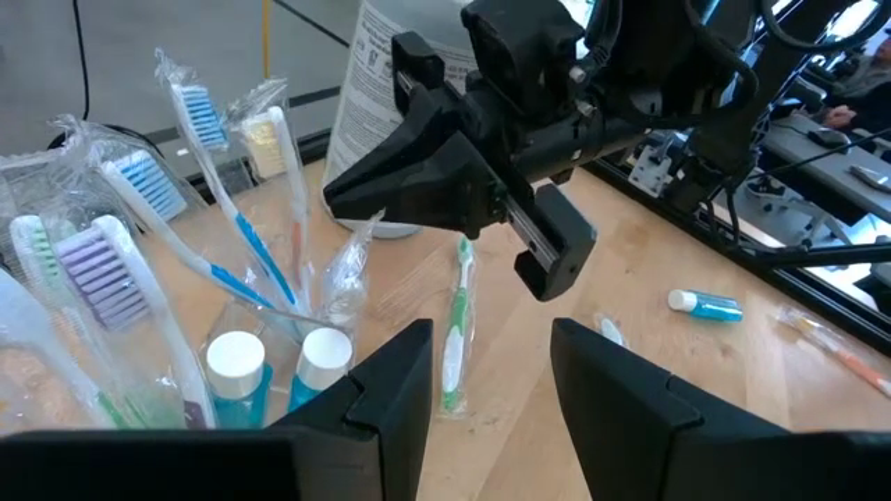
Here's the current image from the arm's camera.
claw tip to the toothbrush located at (103, 263) distance = 9.9 cm
